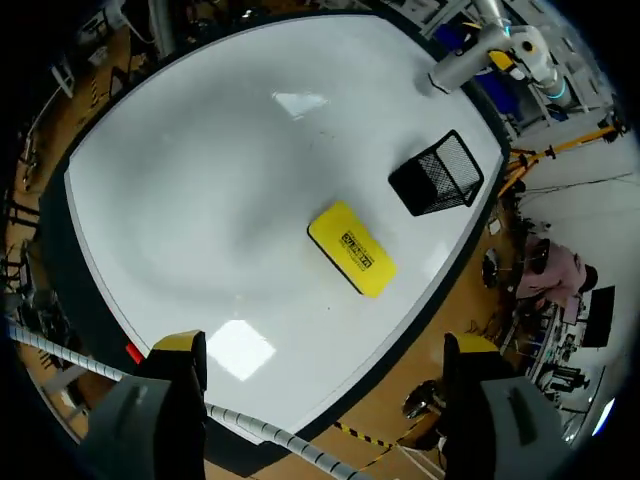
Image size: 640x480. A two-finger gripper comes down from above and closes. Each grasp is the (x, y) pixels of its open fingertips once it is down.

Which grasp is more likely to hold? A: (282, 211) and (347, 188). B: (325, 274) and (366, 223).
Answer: B

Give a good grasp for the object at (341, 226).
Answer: [[319, 273], [378, 234]]

